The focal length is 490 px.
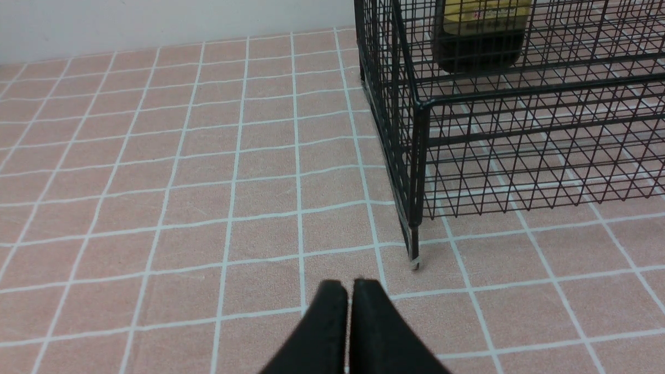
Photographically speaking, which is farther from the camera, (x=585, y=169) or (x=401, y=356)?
(x=585, y=169)

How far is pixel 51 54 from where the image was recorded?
1.871ft

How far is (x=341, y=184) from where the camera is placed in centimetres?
37.2

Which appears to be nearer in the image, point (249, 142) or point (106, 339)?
point (106, 339)

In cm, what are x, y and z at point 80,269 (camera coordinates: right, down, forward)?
(-16.4, 5.4, 32.6)

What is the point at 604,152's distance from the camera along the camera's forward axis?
375 mm

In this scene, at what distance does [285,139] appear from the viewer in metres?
0.422

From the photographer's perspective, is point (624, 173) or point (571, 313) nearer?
point (571, 313)

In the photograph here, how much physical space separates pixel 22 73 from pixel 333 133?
371 millimetres

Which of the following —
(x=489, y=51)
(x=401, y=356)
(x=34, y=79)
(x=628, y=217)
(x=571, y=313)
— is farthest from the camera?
(x=34, y=79)

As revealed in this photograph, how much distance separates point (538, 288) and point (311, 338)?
23.9 centimetres

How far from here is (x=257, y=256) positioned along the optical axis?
0.324 m

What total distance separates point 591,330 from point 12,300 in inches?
13.43

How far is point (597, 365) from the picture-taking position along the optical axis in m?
0.251

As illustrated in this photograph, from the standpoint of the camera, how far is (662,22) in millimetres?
515

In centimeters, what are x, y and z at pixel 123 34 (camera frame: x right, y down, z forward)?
(-23.4, -17.1, 56.4)

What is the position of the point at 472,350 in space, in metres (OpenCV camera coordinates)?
(0.074, 0.087, 0.262)

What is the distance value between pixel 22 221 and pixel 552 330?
36.3 cm

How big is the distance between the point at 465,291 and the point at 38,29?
0.530 meters

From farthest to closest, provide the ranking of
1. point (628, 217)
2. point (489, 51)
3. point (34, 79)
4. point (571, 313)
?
point (34, 79) → point (489, 51) → point (628, 217) → point (571, 313)

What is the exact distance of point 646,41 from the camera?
1.606 ft

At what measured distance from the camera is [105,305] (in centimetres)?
30.3

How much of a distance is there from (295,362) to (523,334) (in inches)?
8.81
